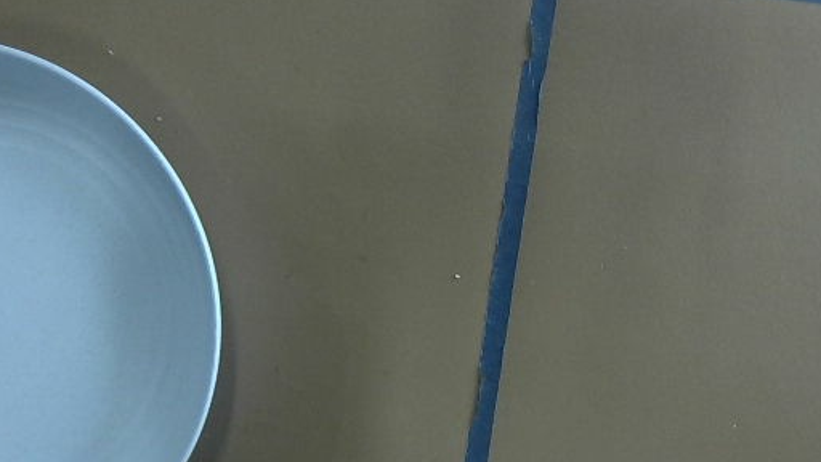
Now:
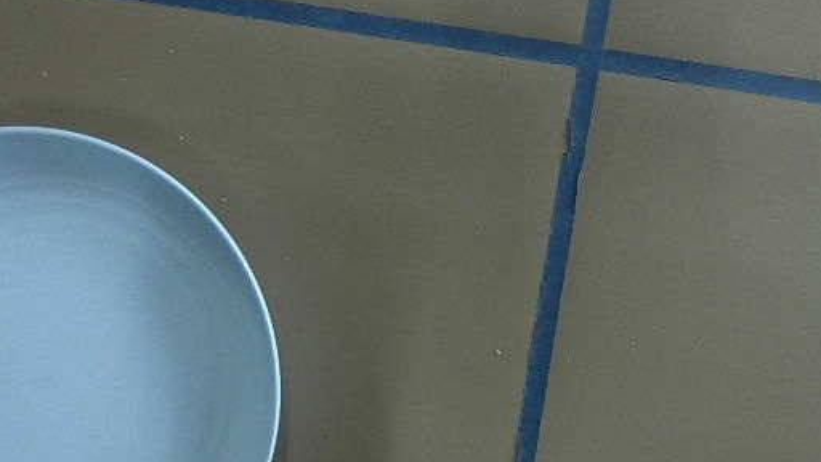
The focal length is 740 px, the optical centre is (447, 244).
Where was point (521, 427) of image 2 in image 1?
[484, 356]
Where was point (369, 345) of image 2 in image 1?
[320, 272]
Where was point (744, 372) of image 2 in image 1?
[720, 294]
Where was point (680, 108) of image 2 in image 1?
[650, 9]
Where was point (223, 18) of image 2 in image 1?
out of view
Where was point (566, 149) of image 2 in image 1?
[527, 57]
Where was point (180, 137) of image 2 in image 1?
[110, 51]
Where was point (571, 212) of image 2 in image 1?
[533, 125]
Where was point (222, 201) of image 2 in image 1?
[157, 120]
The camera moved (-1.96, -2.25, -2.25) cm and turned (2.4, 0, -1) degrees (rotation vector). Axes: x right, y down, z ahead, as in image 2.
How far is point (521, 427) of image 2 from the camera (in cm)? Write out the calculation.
In image 1: (484, 356)
Lens distortion: small
Corrected for the turn = (484, 356) rotated by (-2.4, 0, 1) degrees = (482, 389)
Shift in x = 482 - 521 = -39 px
Pixels from centre = 482 - 447 = 35 px
Depth = (focal length * move right - pixels from centre * move ahead) / shift = (740 * (-1.96) - 35 * (-2.25)) / (-39) = (-1450.4 - (-78.75)) / (-39) = -1371.65 / (-39) = 35.2 cm
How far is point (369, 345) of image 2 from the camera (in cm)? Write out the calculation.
In image 1: (320, 272)
Lens distortion: small
Corrected for the turn = (320, 272) rotated by (-2.4, 0, 1) degrees = (319, 301)
Shift in x = 319 - 369 = -50 px
Pixels from centre = 319 - 447 = -128 px
Depth = (focal length * move right - pixels from centre * move ahead) / shift = (740 * (-1.96) - (-128) * (-2.25)) / (-50) = (-1450.4 - 288) / (-50) = -1738.4 / (-50) = 34.8 cm
